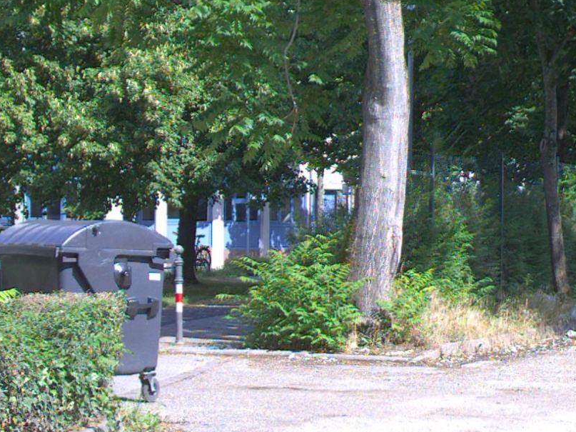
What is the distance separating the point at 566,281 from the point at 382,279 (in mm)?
8507

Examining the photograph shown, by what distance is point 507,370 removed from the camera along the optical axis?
84.1 ft

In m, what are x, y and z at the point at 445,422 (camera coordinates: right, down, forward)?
(1.29, 1.68, 19.97)

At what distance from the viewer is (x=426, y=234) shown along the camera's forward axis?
91.4 ft

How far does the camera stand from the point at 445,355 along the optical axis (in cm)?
2490

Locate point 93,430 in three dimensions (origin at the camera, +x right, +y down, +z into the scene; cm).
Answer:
(-123, 135, 1555)

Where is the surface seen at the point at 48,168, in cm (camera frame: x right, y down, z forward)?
(-395, -77, 4058)

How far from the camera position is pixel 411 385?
23.7 m

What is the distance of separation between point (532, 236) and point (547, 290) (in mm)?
1191

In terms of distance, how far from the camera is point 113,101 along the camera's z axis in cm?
4075

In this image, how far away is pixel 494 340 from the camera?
26.4m

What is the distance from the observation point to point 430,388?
2355 centimetres

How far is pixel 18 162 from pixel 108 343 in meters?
25.5

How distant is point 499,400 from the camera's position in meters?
22.2

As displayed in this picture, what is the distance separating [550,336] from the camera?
93.5 feet
